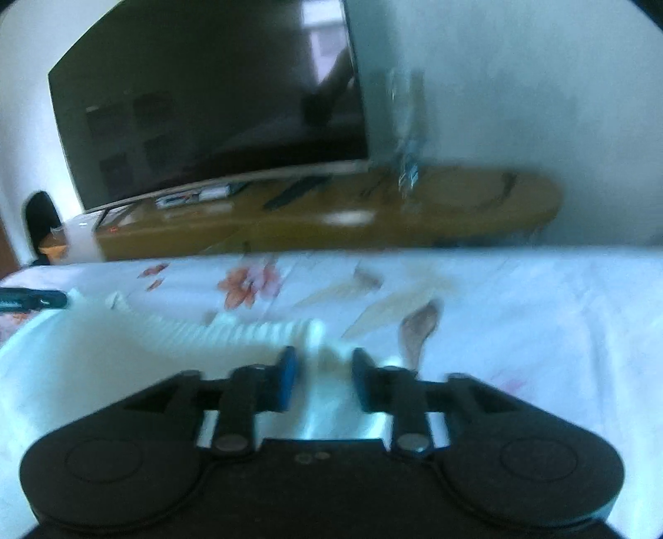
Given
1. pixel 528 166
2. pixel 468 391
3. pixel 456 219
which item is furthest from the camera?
pixel 528 166

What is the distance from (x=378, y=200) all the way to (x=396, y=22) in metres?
0.53

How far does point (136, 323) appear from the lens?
244mm

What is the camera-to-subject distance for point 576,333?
16.0cm

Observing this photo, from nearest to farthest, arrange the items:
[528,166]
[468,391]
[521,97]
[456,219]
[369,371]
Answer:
[468,391], [369,371], [456,219], [521,97], [528,166]

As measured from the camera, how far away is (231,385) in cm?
8.3

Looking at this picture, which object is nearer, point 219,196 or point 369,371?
point 369,371

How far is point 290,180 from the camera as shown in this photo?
780 mm

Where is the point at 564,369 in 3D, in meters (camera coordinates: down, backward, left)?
(0.052, -0.142, -0.146)

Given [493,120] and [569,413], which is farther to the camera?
[493,120]

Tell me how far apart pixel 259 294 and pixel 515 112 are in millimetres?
842

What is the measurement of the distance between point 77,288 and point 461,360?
45.3 cm

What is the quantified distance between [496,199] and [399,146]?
0.903 ft

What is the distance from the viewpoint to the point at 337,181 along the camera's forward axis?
755 millimetres

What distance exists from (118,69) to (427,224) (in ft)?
3.13

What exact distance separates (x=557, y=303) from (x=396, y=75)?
25.64 inches

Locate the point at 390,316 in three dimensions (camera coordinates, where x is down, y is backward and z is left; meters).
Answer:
(0.023, -0.210, -0.046)

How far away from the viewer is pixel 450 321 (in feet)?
0.64

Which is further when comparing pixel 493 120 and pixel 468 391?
pixel 493 120

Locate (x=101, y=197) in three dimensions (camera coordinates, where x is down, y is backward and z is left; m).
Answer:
(-0.319, -0.903, 0.823)

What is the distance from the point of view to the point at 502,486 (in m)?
0.04

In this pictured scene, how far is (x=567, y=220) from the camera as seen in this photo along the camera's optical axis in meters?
0.74

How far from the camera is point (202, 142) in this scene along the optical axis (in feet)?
2.29
